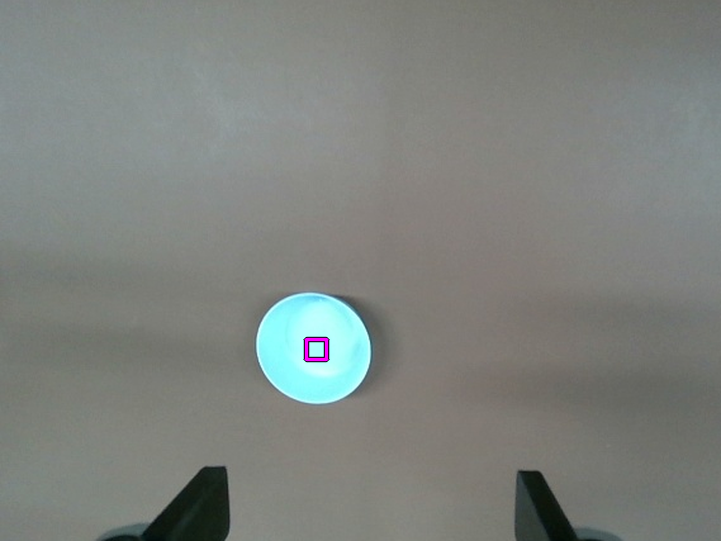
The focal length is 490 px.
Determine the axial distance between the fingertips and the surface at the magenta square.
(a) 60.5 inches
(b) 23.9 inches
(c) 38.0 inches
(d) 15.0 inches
d

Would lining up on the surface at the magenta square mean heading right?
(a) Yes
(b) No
b

